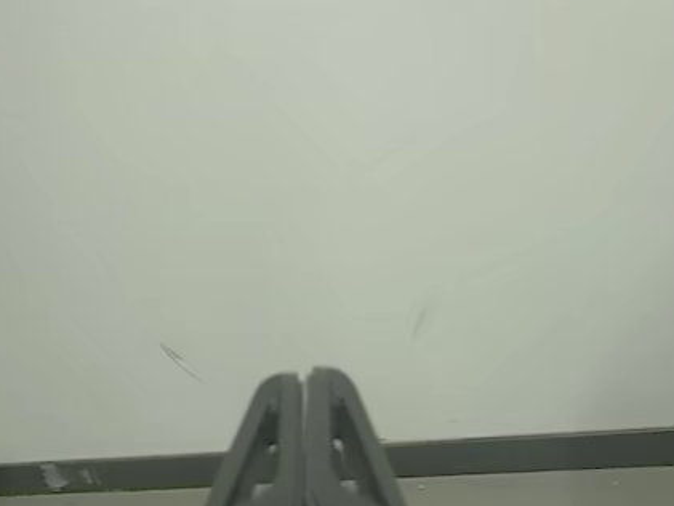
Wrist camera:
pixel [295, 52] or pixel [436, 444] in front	Pixel [295, 52]
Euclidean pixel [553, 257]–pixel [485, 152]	11.9 cm
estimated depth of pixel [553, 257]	78.4 cm
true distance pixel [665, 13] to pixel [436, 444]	45.9 cm
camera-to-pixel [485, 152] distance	75.5 cm
